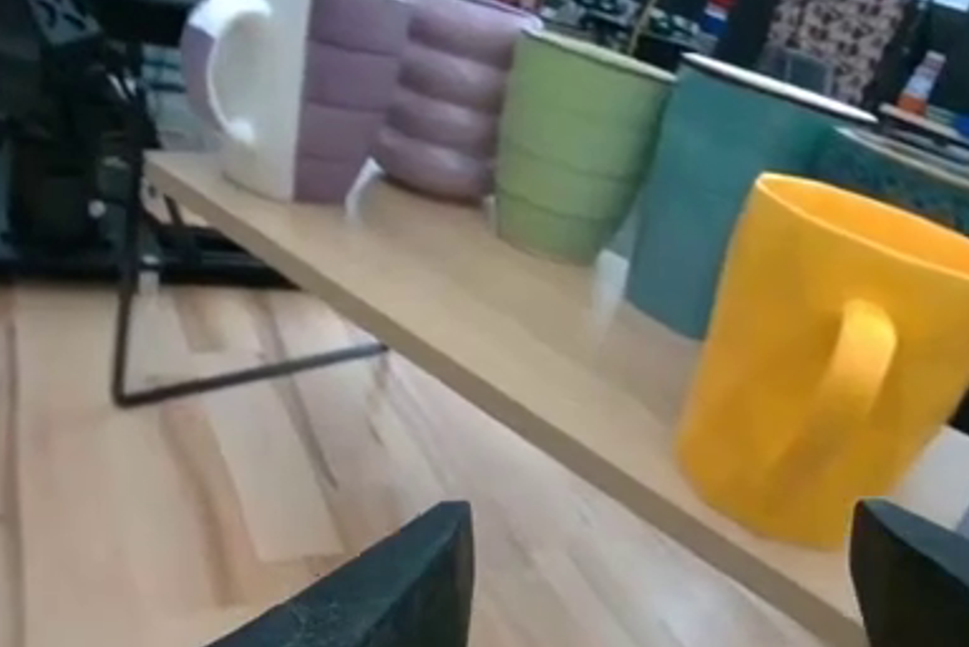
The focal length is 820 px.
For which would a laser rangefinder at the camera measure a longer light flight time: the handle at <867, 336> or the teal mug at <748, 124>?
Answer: the teal mug
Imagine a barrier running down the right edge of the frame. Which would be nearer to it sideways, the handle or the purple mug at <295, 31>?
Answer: the handle
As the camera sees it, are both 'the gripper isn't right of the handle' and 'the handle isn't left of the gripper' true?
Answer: yes
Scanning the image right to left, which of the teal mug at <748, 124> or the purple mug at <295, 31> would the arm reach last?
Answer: the purple mug
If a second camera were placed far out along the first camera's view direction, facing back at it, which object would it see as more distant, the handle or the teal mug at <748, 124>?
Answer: the handle
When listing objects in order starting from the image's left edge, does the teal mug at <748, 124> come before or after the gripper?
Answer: after
